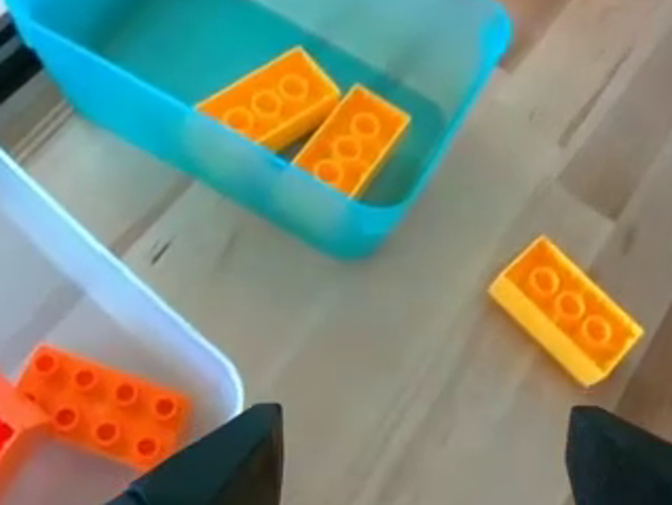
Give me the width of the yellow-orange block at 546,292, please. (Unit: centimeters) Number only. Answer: 3.6
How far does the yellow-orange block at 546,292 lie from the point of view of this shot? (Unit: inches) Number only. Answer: 12.2
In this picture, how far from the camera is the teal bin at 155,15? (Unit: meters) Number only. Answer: 0.351
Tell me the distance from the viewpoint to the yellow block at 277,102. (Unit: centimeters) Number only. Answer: 32.0
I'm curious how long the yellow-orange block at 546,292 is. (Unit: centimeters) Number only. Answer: 6.5
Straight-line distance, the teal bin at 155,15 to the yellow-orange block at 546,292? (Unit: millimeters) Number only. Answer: 243
